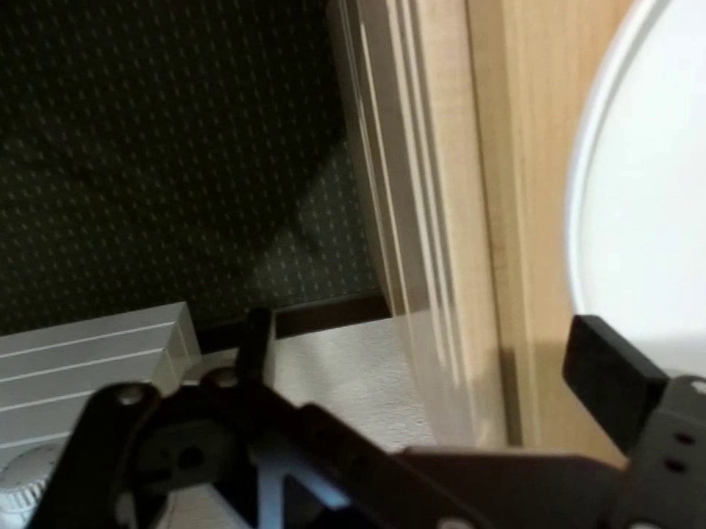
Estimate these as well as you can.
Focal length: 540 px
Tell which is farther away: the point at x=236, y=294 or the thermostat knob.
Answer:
the point at x=236, y=294
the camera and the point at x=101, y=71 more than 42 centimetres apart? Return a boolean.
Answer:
true
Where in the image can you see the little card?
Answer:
not in the image
